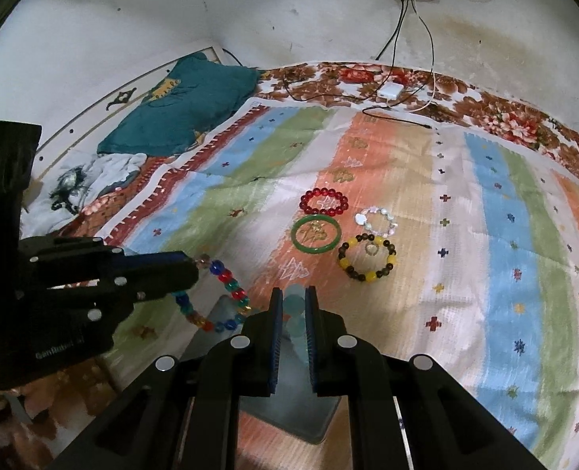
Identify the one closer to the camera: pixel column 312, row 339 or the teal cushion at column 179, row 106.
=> pixel column 312, row 339
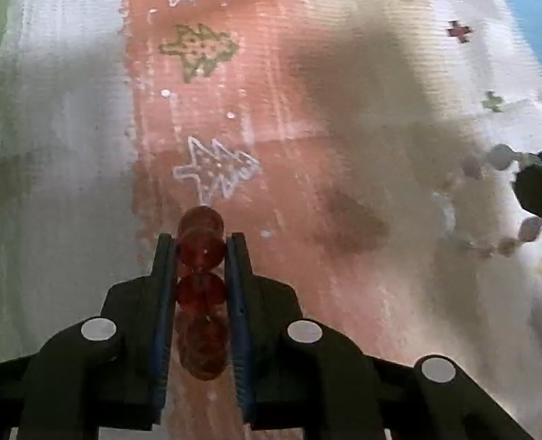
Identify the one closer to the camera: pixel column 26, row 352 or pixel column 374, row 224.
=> pixel column 26, row 352
